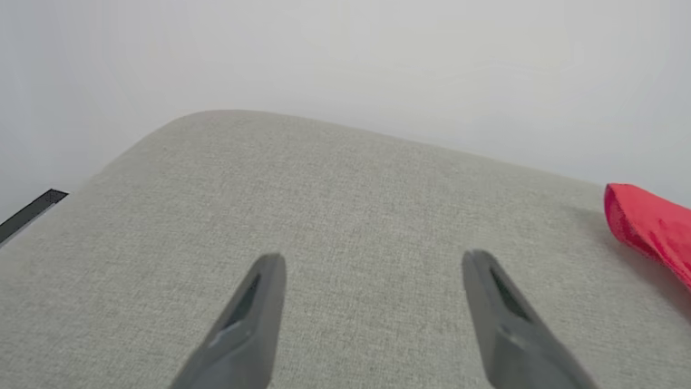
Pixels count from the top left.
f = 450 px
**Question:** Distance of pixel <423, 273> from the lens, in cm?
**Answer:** 27.3 cm

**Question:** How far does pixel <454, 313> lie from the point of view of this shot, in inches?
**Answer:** 9.8 in

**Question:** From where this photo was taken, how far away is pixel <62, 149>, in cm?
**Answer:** 76.1 cm

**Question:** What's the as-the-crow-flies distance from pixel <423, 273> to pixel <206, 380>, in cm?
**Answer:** 21.5 cm

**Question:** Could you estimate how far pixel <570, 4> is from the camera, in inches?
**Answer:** 19.1 in

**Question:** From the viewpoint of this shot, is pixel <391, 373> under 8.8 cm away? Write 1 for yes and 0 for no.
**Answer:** 0

